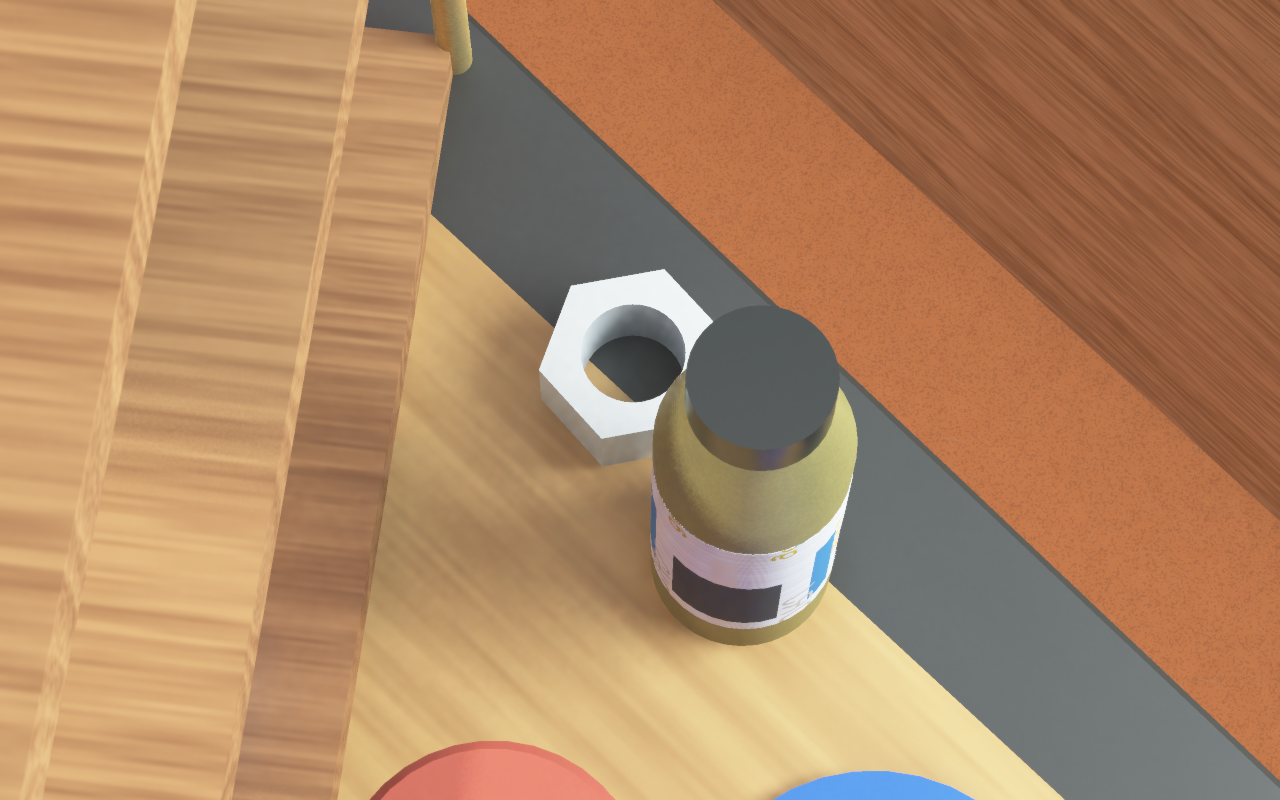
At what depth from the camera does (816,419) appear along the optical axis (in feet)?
1.890

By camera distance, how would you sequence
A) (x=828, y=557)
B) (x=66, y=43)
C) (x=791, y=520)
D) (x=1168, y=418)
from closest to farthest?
(x=66, y=43), (x=791, y=520), (x=828, y=557), (x=1168, y=418)

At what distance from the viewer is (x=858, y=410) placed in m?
0.707

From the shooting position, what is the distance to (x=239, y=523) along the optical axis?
0.530m

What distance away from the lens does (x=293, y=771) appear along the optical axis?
0.664m

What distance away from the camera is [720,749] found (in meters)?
0.679

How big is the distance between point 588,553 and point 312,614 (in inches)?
2.61

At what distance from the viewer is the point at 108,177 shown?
0.392 m

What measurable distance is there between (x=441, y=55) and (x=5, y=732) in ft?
1.247

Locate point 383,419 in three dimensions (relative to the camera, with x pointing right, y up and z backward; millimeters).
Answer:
(-60, -5, -693)

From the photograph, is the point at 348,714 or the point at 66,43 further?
the point at 348,714

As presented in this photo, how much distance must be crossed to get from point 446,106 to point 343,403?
0.277ft

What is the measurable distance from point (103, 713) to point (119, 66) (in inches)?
6.22

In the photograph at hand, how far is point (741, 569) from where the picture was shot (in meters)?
0.629

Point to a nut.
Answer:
(598, 325)

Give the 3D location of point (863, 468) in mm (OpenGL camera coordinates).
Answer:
(53, -16, -702)

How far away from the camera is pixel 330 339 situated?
699 mm

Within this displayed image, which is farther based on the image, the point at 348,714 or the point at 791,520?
the point at 348,714
